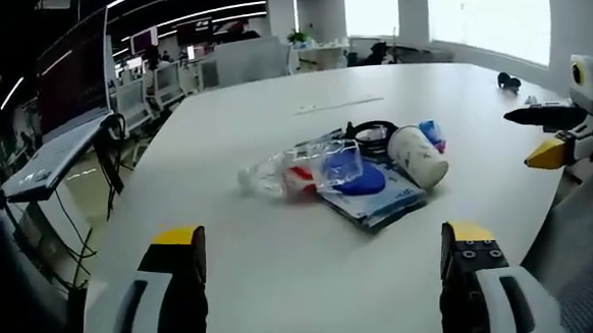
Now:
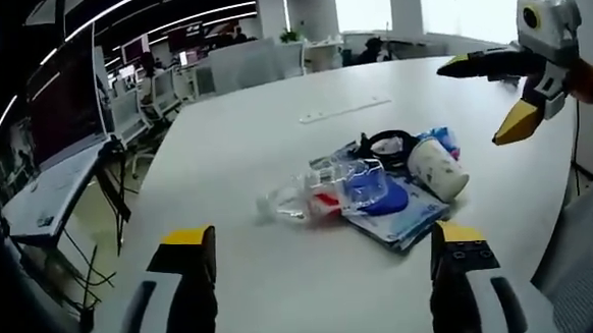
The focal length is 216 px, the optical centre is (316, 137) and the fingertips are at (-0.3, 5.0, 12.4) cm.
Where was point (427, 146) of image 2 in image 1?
[406, 132]
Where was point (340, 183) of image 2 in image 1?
[318, 161]
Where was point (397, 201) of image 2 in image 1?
[373, 182]
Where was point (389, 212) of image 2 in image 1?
[365, 193]
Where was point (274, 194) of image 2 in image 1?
[254, 168]
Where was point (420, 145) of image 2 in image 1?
[399, 131]
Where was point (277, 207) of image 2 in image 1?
[258, 181]
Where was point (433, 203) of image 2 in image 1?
[410, 187]
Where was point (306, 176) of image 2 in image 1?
[285, 154]
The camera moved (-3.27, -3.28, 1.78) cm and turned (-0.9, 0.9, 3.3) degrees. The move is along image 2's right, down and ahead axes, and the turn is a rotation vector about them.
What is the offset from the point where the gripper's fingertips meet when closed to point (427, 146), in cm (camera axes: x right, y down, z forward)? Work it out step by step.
In image 1: (406, 132)
Lens distortion: too large to triangulate
Depth ≈ 28.3 cm
Right of the camera ≈ 16.0 cm
Down from the camera ≈ 1.3 cm
Offset = (right, down, depth) - fingertips = (16.0, 1.3, 28.3) - (-0.3, 5.0, 12.4) = (16.3, -3.7, 15.9) cm
Would the fingertips close on that exact spot? no
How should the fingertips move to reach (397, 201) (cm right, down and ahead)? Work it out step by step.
In image 1: (373, 182)
Lens distortion: too large to triangulate
Depth ≈ 27.4 cm
Right of the camera ≈ 11.2 cm
Down from the camera ≈ 8.8 cm
Offset = (right, down, depth) - fingertips = (11.2, 8.8, 27.4) - (-0.3, 5.0, 12.4) = (11.5, 3.8, 15.0) cm
Would the fingertips close on that exact spot? no
